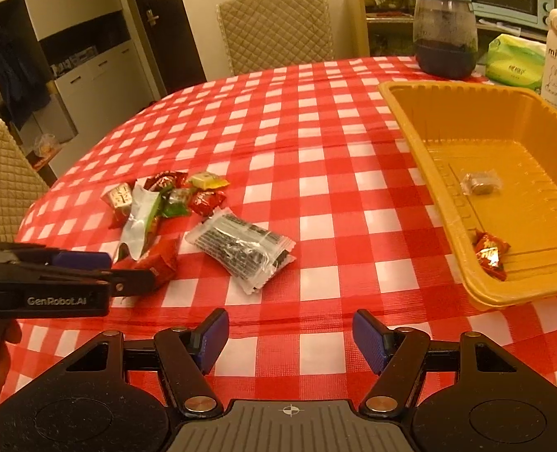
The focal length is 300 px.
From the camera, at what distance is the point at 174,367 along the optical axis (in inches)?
2.76

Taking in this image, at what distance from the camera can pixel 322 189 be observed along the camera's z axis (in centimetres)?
28.8

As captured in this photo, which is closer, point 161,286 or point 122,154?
point 161,286

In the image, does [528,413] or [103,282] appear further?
[103,282]

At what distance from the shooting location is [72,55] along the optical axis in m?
1.869

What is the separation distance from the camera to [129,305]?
0.767ft

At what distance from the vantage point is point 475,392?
52 millimetres

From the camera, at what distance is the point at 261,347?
187 millimetres

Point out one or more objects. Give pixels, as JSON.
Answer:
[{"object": "tray", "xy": [428, 137]}]

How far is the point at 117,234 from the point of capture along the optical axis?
310 millimetres

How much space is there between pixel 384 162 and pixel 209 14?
1.342 m

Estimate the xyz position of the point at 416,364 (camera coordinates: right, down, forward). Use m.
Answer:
(0.036, 0.036, 0.069)

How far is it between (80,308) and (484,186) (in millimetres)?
329

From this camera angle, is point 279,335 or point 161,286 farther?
point 161,286

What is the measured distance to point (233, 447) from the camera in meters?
0.044

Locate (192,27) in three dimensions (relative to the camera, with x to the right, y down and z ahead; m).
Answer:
(-0.416, -0.951, 1.218)

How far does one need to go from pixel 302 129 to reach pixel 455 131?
190 millimetres

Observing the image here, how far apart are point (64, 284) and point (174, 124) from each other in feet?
1.380
